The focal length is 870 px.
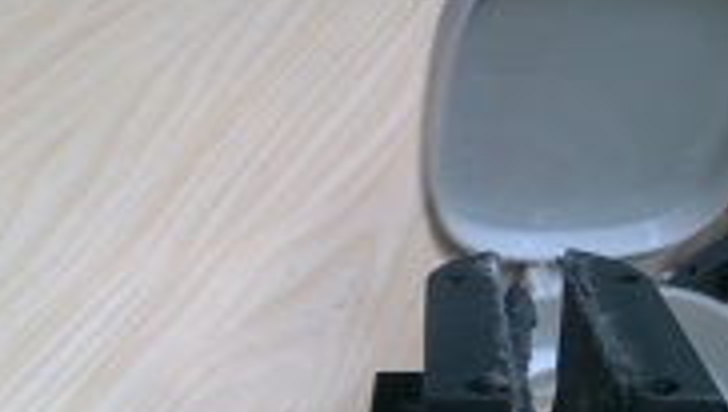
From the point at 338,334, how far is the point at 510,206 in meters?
0.14

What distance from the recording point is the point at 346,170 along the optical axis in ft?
1.25

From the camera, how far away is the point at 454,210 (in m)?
0.18

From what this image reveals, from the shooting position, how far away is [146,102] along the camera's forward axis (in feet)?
1.32

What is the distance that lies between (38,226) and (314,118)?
12.9cm

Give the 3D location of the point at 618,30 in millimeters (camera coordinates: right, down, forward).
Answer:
(49, -34, 165)

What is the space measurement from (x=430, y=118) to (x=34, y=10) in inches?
13.57

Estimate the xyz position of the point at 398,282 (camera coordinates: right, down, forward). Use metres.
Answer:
(0.014, 0.029, 0.330)

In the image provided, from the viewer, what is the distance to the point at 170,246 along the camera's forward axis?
336 millimetres

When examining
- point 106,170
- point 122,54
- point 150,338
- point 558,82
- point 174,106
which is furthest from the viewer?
point 122,54

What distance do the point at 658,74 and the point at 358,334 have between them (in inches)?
6.53

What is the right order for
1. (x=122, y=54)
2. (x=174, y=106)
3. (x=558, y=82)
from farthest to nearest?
1. (x=122, y=54)
2. (x=174, y=106)
3. (x=558, y=82)

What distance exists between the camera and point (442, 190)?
178 mm

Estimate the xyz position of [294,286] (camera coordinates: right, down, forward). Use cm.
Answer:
(-2.5, 3.0, 32.5)

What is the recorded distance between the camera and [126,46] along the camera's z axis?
0.44 meters

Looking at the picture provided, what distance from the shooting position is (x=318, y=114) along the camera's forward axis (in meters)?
0.41

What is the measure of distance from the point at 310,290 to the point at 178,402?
0.217 feet

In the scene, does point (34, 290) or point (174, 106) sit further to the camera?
point (174, 106)

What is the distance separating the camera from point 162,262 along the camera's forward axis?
329 millimetres

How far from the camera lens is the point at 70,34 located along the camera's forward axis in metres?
0.44

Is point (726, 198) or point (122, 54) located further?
point (122, 54)

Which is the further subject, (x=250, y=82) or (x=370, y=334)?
(x=250, y=82)

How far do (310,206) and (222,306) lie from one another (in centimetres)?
6.4
